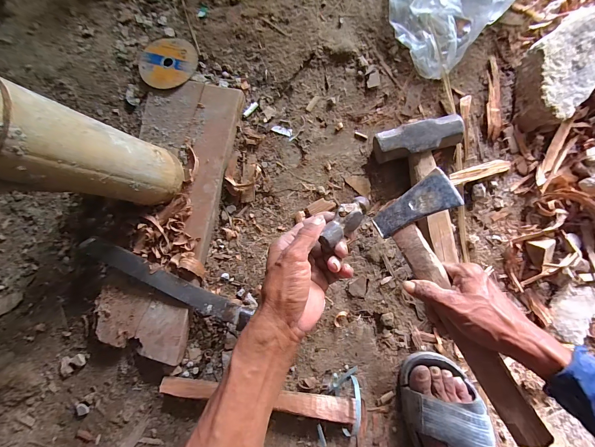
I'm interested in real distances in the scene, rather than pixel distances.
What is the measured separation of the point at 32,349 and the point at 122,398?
184 millimetres

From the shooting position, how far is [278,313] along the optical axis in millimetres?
265

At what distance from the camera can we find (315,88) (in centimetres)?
44.5

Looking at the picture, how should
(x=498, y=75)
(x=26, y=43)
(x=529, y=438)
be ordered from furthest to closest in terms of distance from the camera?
(x=26, y=43) → (x=498, y=75) → (x=529, y=438)

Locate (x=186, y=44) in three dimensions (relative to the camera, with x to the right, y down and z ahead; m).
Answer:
(-0.181, -0.291, 0.452)

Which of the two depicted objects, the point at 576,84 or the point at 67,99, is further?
the point at 67,99

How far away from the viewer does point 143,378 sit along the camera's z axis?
44.5cm

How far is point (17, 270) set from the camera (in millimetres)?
493

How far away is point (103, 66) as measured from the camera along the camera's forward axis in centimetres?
45.9

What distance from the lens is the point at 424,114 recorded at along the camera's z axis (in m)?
0.432

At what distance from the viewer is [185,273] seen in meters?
0.409

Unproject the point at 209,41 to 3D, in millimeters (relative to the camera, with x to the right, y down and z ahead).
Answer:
(-143, -297, 454)

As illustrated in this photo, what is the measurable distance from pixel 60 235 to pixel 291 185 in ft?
1.335

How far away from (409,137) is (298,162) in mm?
167

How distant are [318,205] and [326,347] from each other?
21.7cm

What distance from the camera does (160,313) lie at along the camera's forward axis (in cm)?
42.0

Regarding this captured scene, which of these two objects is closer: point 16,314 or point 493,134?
point 493,134

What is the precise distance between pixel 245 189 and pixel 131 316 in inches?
10.33

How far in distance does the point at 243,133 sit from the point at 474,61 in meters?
0.381

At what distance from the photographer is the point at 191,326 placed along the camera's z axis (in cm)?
43.4

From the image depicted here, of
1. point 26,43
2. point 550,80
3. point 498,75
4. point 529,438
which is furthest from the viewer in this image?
point 26,43

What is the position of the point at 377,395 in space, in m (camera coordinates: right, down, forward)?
(0.119, 0.256, 0.414)

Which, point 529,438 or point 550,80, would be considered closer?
point 529,438
